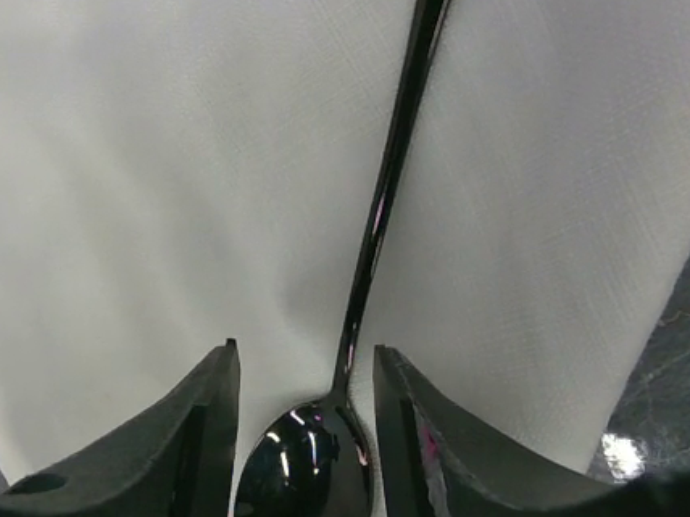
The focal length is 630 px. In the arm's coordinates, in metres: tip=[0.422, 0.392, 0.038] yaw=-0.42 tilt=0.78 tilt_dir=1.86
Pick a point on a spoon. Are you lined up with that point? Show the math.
Spoon: at (305, 506)
Where the gripper would land if it went straight down: (341, 338)
Gap right in the image: about -0.003 m
Gap up in the image: about -0.044 m
Image right, in the arm's axes = (cos(yaw), sin(yaw)) = (cos(-0.42), sin(-0.42)) = (0.913, -0.408)
Image up, in the arm's axes = (-sin(yaw), cos(yaw)) = (0.408, 0.913)
Move = gap right * image right + gap up * image up = -0.003 * (0.913, -0.408) + (-0.044) * (0.408, 0.913) = (-0.021, -0.039) m
Goal = tip + move = (0.422, 0.392) + (-0.021, -0.039) = (0.401, 0.353) m
Distance to move = sqrt((-0.021)^2 + (-0.039)^2) = 0.044 m
Lined up (within 0.02 m)? 0.044 >= 0.02, so no
